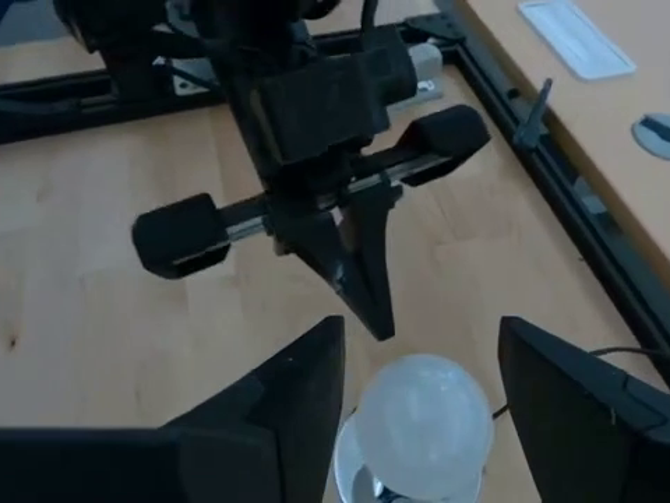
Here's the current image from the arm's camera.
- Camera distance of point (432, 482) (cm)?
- 17.8 centimeters.
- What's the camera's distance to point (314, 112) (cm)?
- 17.7 centimeters.
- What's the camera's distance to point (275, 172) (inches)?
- 8.9 inches.
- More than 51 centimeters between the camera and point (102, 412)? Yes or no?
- No.
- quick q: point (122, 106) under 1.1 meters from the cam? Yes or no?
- Yes.
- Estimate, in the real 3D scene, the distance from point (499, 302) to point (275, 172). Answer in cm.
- 23.2 centimeters.
